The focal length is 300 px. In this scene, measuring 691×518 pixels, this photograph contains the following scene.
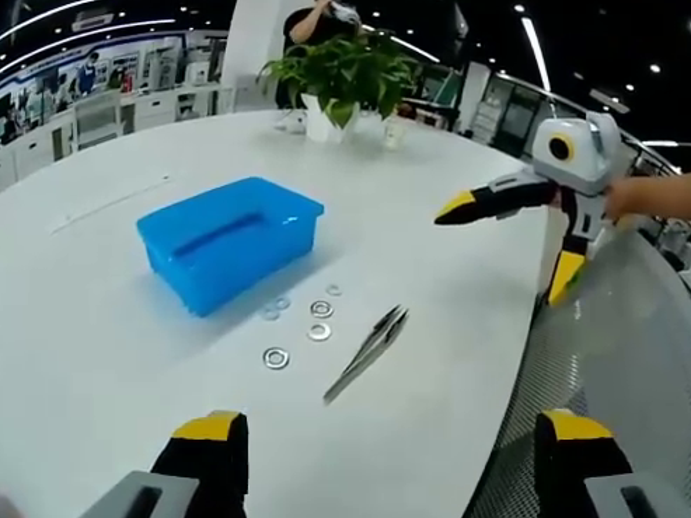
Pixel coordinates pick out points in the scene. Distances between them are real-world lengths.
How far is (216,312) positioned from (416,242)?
0.871ft

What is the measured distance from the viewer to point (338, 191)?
491 millimetres

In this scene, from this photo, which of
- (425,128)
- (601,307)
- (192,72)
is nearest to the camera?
(601,307)

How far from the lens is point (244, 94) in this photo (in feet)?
7.28

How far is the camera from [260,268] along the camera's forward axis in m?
0.27

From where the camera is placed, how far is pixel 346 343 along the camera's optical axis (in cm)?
23.2

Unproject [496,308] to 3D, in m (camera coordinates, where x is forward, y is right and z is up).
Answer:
(0.296, 0.168, -0.054)

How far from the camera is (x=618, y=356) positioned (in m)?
0.17

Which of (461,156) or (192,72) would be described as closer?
(461,156)

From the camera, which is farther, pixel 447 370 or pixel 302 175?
pixel 302 175

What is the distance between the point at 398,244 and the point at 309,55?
57.4 centimetres

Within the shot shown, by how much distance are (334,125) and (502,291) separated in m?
0.57

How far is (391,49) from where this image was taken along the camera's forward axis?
2.025ft

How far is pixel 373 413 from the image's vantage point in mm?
182

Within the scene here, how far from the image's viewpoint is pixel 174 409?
158 mm

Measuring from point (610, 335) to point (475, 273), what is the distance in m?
0.19

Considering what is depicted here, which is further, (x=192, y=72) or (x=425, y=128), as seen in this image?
(x=192, y=72)

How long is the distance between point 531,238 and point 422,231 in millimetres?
256

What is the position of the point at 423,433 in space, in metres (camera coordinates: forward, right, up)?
(0.172, 0.051, -0.119)

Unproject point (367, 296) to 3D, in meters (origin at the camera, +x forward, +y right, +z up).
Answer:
(0.284, 0.022, -0.036)

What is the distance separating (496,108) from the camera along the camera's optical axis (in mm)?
5025

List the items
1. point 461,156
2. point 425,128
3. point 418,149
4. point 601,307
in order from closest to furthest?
point 601,307
point 418,149
point 461,156
point 425,128

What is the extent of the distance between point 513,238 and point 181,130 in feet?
3.08
